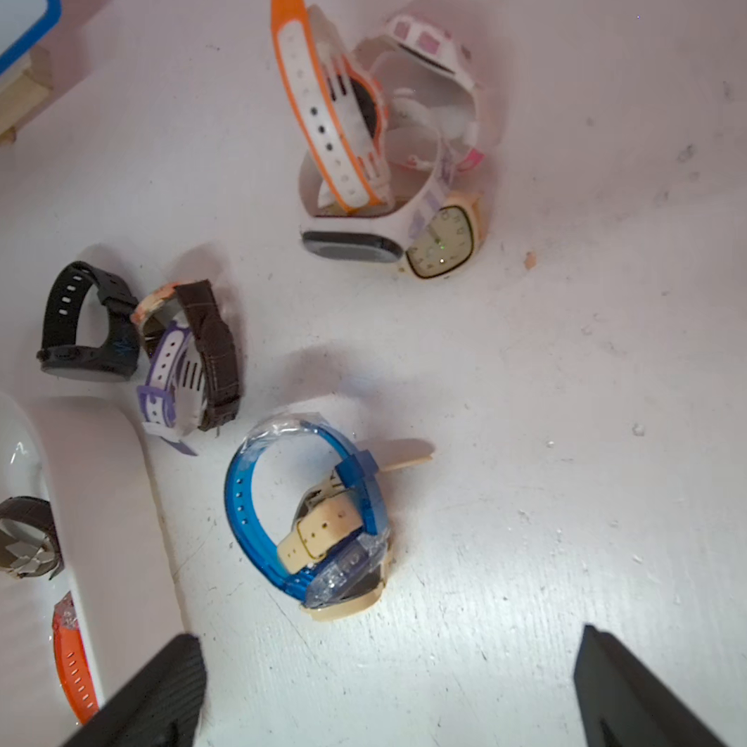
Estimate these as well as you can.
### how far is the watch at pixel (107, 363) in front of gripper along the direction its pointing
17.8cm

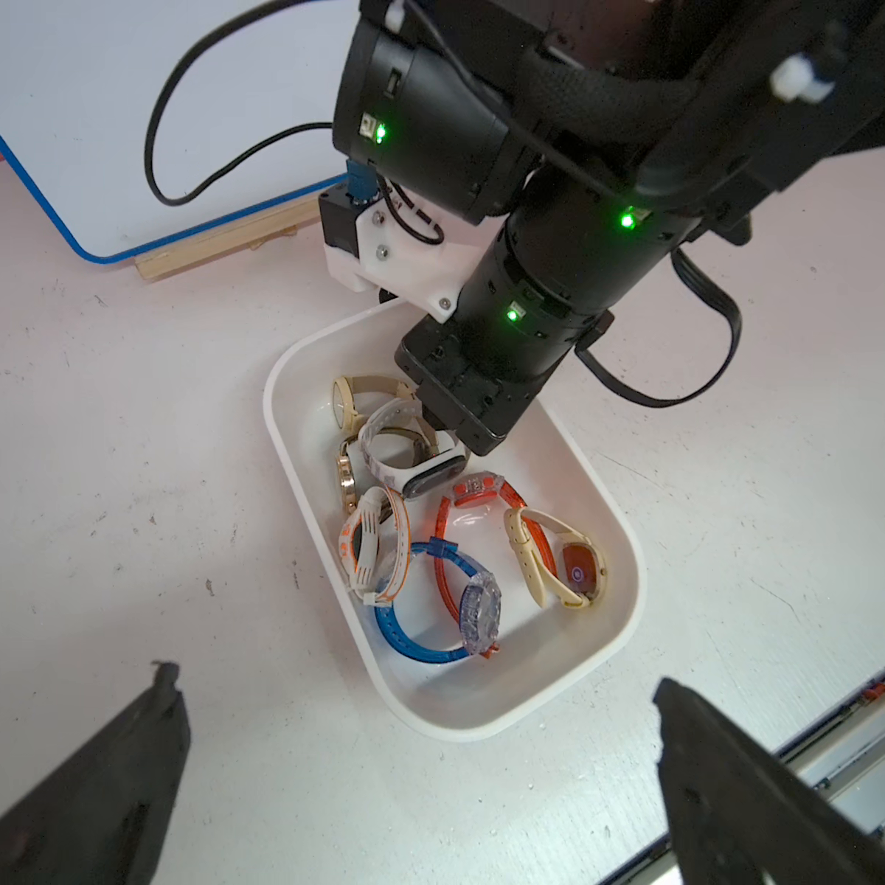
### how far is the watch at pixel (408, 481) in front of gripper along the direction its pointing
20.8cm

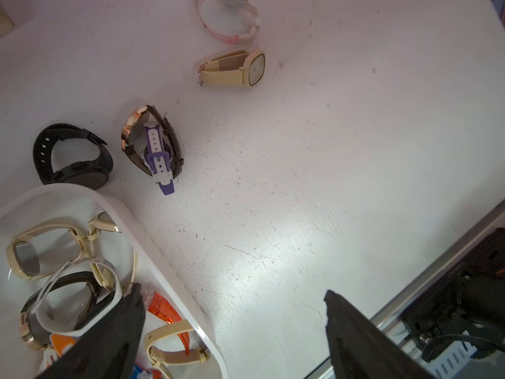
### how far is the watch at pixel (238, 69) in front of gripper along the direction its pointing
20.5cm

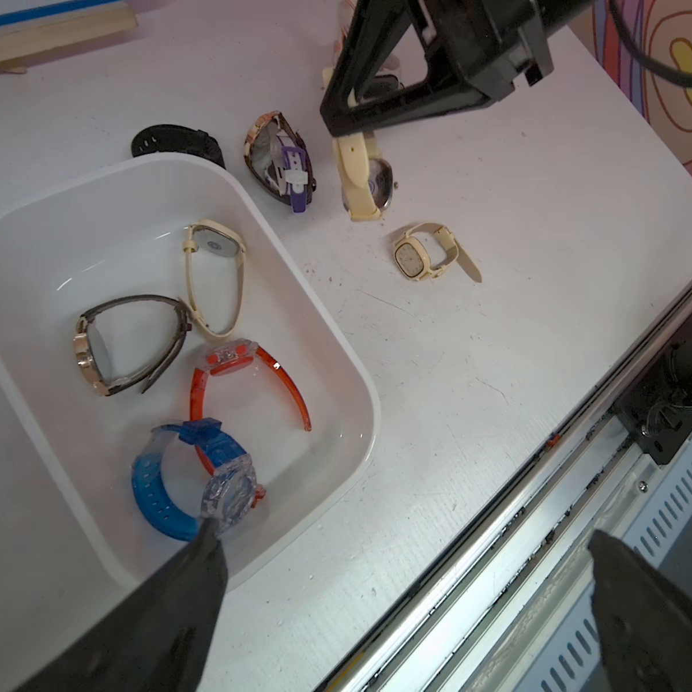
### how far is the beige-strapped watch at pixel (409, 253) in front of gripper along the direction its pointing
28.5cm

